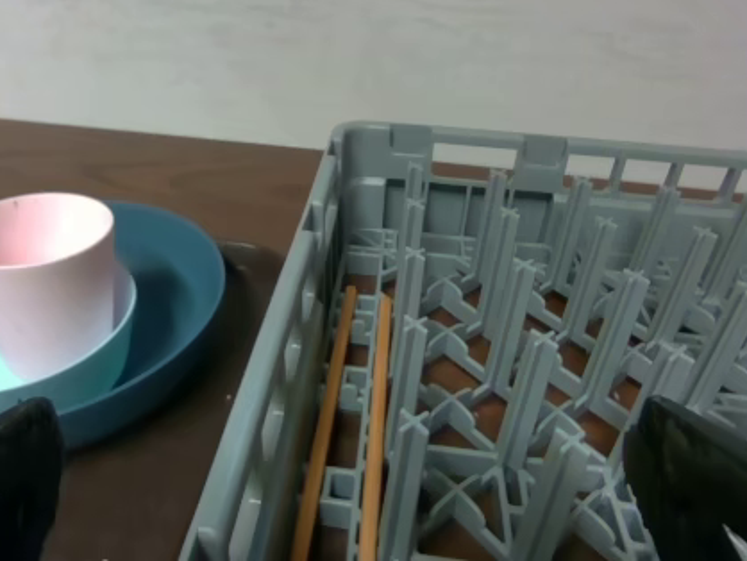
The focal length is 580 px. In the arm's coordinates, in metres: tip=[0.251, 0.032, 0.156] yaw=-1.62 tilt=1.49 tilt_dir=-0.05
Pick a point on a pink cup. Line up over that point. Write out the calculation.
Pink cup: at (29, 247)
Going straight down, the gripper lands: below the image
Error right in the image ≈ -0.168 m
Error up in the image ≈ 0.205 m
Image right, in the arm's axes = (cos(yaw), sin(yaw)) = (cos(-1.62), sin(-1.62)) = (-0.049, -0.999)
Image up, in the arm's axes = (-sin(yaw), cos(yaw)) = (0.999, -0.049)
Move = error right * image right + error up * image up = -0.168 * (-0.049, -0.999) + 0.205 * (0.999, -0.049) = (0.213, 0.158) m
Target = tip + move = (0.251, 0.032) + (0.213, 0.158) = (0.464, 0.190) m
Distance to move = sqrt(0.213^2 + 0.158^2) = 0.265 m
Lined up before the move (within 0.02 m)? 0.265 >= 0.02, so no
